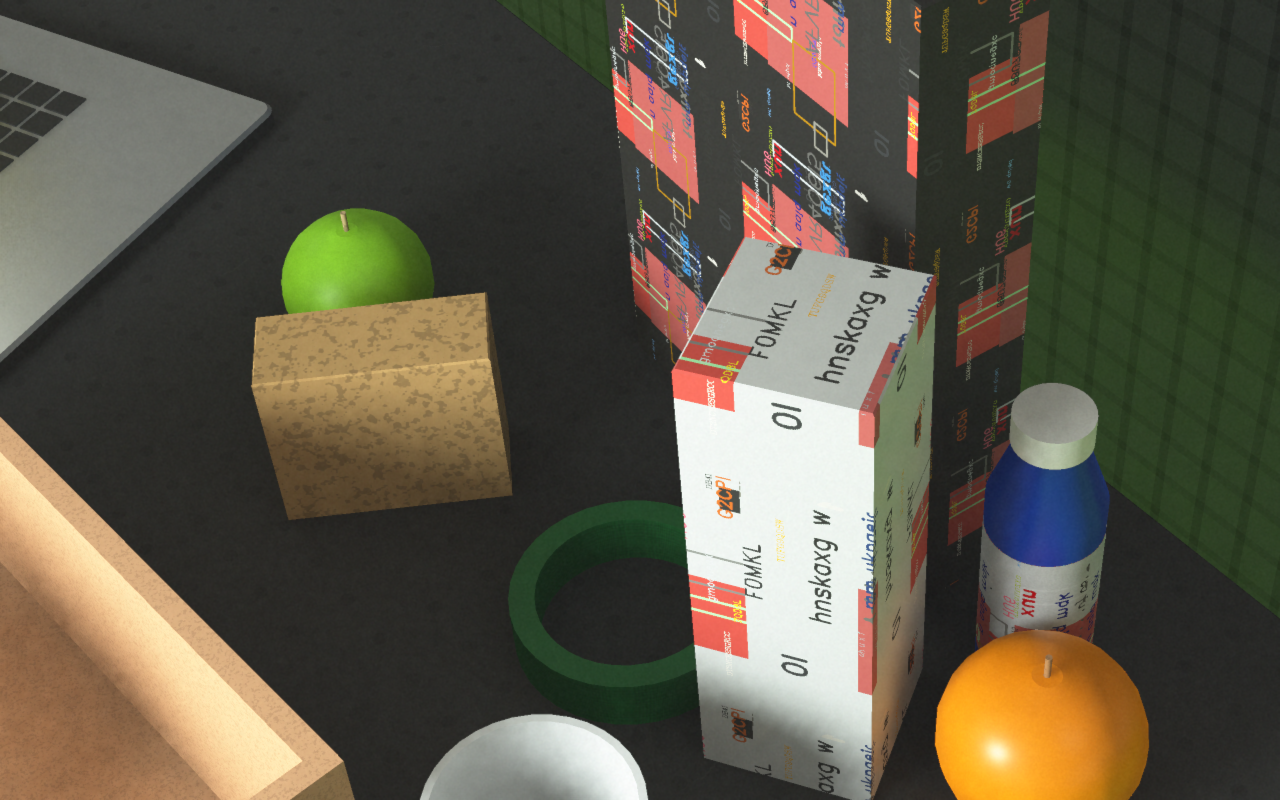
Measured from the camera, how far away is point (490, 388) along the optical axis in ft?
2.91

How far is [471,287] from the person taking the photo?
1.03 meters

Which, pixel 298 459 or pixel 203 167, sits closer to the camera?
pixel 298 459

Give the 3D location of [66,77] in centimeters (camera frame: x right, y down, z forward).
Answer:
(-31.0, -17.4, 115.9)

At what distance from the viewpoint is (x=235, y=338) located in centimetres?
101.9

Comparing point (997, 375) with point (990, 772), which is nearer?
point (990, 772)

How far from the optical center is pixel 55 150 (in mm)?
1113

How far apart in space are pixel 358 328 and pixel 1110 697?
34.2cm

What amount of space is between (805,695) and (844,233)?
0.17 m

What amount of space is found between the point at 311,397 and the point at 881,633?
26.8cm

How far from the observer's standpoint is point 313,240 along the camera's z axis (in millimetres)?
969

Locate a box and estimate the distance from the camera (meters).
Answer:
(807, 510), 0.703 meters

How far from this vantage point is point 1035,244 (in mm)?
1086

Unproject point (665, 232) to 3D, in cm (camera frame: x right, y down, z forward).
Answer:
(1.1, -7.1, 91.0)

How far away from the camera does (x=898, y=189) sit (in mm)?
726

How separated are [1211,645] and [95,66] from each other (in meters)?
0.67

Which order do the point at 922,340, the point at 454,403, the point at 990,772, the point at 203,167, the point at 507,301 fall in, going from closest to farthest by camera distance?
the point at 922,340
the point at 990,772
the point at 454,403
the point at 507,301
the point at 203,167

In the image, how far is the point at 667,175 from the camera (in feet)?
2.90
